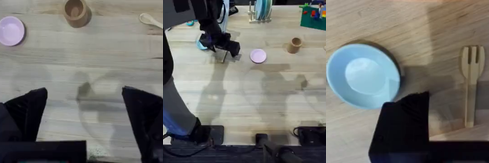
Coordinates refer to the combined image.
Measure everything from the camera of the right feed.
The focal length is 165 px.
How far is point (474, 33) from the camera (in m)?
0.17
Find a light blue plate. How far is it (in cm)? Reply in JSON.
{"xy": [362, 74], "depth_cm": 18.5}
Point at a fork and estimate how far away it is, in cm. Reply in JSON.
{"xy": [470, 81], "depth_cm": 19.8}
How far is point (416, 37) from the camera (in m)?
0.17
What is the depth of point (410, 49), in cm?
17.9
